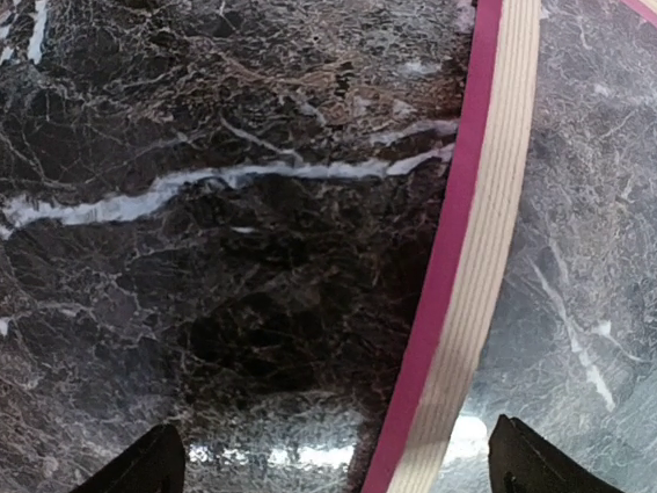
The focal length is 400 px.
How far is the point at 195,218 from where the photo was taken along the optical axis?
10.8cm

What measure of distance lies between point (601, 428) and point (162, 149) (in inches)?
7.86

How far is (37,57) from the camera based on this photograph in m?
0.10

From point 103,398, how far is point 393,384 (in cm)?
9.3

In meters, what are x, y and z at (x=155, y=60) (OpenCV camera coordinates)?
(-0.052, -0.056, 0.103)

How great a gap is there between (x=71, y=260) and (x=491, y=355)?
13.8 cm

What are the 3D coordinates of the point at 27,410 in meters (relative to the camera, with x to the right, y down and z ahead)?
(-0.106, 0.058, 0.105)

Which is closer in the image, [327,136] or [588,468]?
[327,136]

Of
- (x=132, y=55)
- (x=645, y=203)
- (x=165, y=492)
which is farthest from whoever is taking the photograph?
(x=645, y=203)

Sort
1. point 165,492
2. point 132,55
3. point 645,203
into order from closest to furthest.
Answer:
point 165,492 < point 132,55 < point 645,203

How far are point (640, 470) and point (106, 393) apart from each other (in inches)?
9.66

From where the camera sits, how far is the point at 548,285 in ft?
0.40

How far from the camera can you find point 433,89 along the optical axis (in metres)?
0.11

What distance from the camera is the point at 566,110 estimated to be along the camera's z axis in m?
0.12

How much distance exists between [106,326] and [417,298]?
9.6 cm

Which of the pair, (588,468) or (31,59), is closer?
(31,59)

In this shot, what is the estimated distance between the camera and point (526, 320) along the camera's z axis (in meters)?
0.12

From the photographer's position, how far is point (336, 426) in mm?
117

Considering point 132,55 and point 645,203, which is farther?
point 645,203

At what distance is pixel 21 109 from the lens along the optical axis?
0.10 m

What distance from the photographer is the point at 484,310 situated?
0.373 feet

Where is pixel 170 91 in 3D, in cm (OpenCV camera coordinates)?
(-4.6, -4.5, 10.5)

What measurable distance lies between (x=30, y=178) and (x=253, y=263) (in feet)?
0.26
